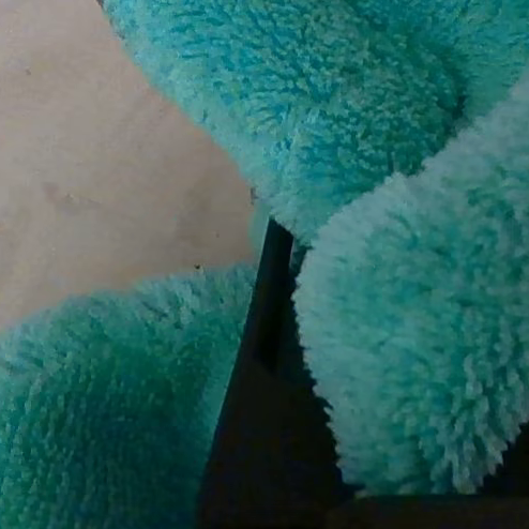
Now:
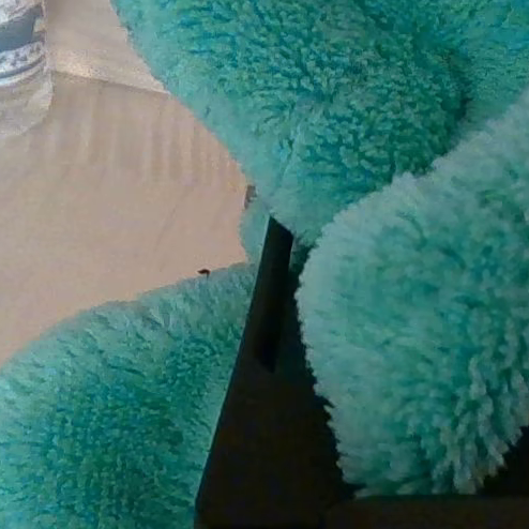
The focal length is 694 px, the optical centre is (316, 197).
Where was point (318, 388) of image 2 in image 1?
on the gripper
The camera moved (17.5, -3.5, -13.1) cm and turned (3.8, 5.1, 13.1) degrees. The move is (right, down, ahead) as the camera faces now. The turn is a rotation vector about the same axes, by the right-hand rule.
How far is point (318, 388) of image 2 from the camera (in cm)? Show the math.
Match in image 1: it moves with the camera, so can't triangulate
Depth by eye ~ 7.3 cm
